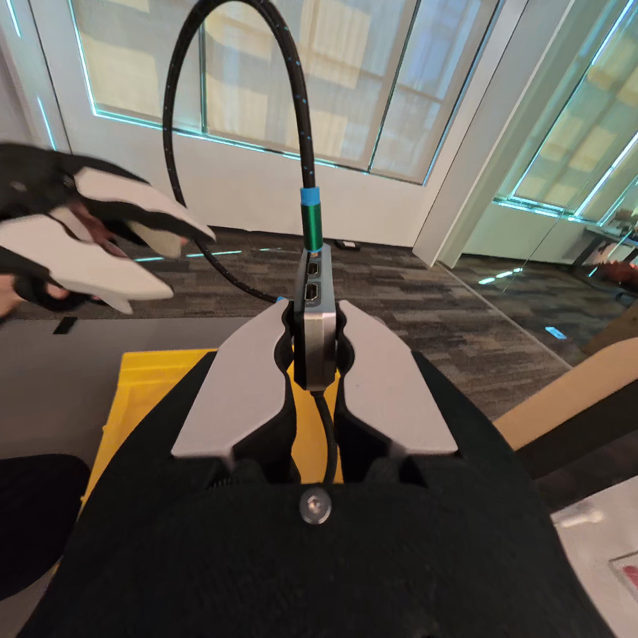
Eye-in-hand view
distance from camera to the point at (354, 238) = 309.5 centimeters
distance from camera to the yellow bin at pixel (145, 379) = 37.0 centimeters
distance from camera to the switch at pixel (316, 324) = 10.5 centimeters
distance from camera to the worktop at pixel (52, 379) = 39.3 centimeters
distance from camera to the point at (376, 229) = 311.2 centimeters
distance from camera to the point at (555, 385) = 22.9 centimeters
